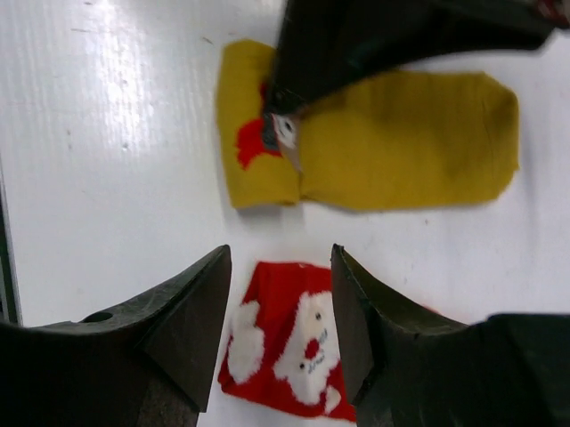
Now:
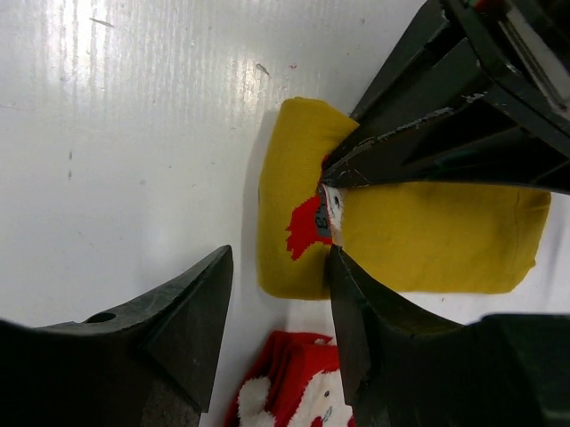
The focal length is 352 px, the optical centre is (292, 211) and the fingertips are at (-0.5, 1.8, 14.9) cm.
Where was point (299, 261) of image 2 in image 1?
[250, 171]
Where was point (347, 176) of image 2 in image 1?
[285, 99]
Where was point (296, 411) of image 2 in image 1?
[291, 333]
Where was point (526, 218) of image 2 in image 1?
[496, 122]
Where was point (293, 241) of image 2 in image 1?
[242, 155]
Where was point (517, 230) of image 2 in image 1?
[488, 136]
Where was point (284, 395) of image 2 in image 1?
[276, 318]
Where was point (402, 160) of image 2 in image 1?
[320, 68]
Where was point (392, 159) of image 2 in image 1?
[310, 69]
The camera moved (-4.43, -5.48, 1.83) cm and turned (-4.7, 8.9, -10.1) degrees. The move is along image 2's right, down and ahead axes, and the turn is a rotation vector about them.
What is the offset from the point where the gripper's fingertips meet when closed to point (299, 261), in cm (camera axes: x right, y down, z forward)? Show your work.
In image 1: (250, 171)
Lens distortion: small
Corrected for the turn = (250, 171) rotated by (4.7, -8.9, 10.1) degrees = (203, 128)
Disparity in y = 128 - 261 = -133 px
Pixels from centre = 128 - 211 = -83 px
Depth = (focal length * move down - pixels from centre * move ahead) / disparity = (352 * (-5.48) - (-83) * 1.83) / (-133) = (-1928.96 - (-151.89)) / (-133) = -1777.07 / (-133) = 13.4 cm
Right of the camera = (x - centre x) * depth / focal length = (299 - 292) * 13.4 / 352 = 0.3 cm
Down from the camera = (y - centre y) * depth / focal length = (261 - 211) * 13.4 / 352 = 1.9 cm
Offset = (right, down, depth) - fingertips = (0.3, 1.9, 13.4) - (-0.5, 1.8, 14.9) = (0.8, 0.1, -1.5) cm
Between the fingers? maybe
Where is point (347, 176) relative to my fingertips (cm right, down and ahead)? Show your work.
In image 1: (285, 99)
Lens distortion: small
Corrected for the turn = (285, 99) rotated by (4.7, -8.9, 10.1) degrees = (252, 61)
Disparity in y = 61 - 176 = -115 px
Pixels from centre = 61 - 211 = -150 px
Depth = (focal length * move down - pixels from centre * move ahead) / disparity = (352 * (-5.48) - (-150) * 1.83) / (-115) = (-1928.96 - (-274.5)) / (-115) = -1654.46 / (-115) = 14.4 cm
Right of the camera = (x - centre x) * depth / focal length = (347 - 292) * 14.4 / 352 = 2.2 cm
Down from the camera = (y - centre y) * depth / focal length = (176 - 211) * 14.4 / 352 = -1.4 cm
Offset = (right, down, depth) - fingertips = (2.2, -1.4, 14.4) - (-0.5, 1.8, 14.9) = (2.7, -3.2, -0.5) cm
Between the fingers? no
